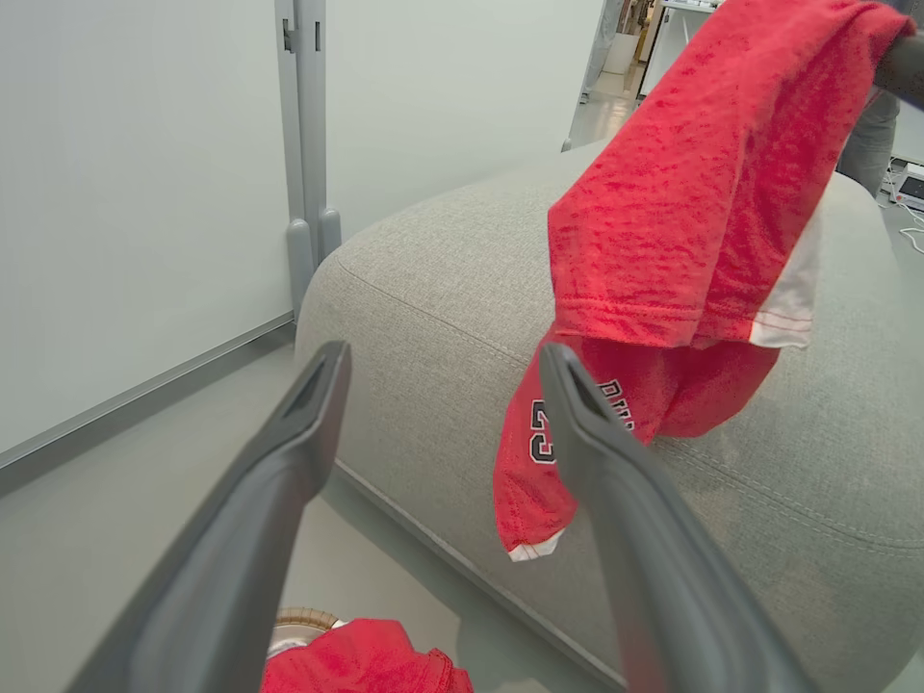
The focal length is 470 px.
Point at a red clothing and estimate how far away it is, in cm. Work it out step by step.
Position in the image: (681, 234)
Endpoints: (634, 112), (816, 264)
Span in pixels = √((816 − 634)² + (264 − 112)²) = 237 px
Actual span ≈ 11.0 cm
Depth = focal length × actual span ÷ span in pixels = 470 × 11.0 ÷ 237 = 21.8 cm
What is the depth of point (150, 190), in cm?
53.0
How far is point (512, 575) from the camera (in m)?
0.395
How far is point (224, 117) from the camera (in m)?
0.565
